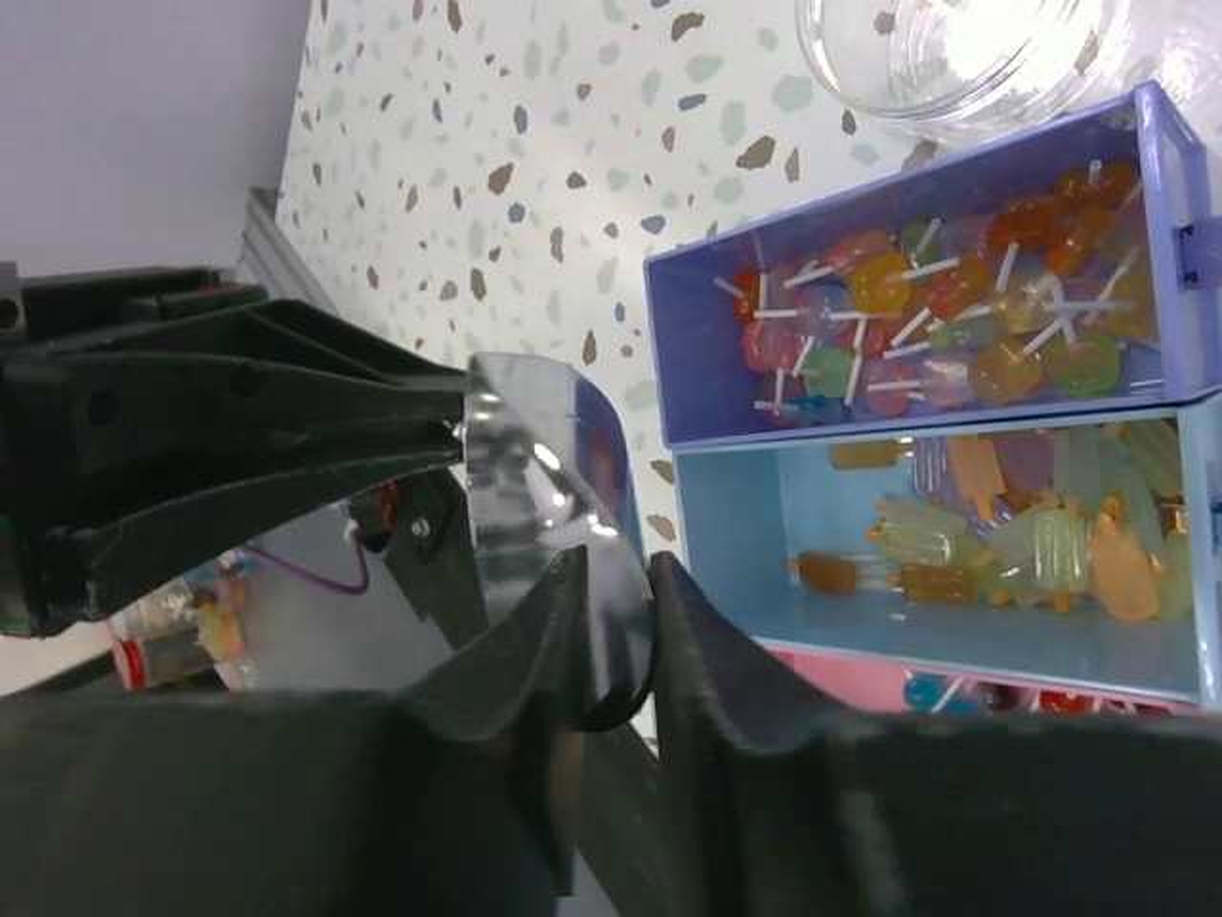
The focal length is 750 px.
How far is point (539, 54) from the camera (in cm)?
40.8
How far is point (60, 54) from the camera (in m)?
0.53
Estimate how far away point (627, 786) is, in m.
0.45
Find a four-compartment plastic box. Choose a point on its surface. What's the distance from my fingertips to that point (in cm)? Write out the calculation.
Where the fingertips would meet: at (618, 560), depth ≈ 14.9 cm
Four-compartment plastic box: at (766, 497), depth ≈ 33.1 cm
Ahead = object depth - fingertip depth = 33.1 - 14.9 = 18.2 cm
Right of the fingertips ≈ 6.3 cm
Down from the fingertips ≈ -0.6 cm
Total distance = sqrt(ahead^2 + right^2 + down^2) = sqrt(18.2^2 + 6.3^2 + (-0.6)^2) = 19.3 cm
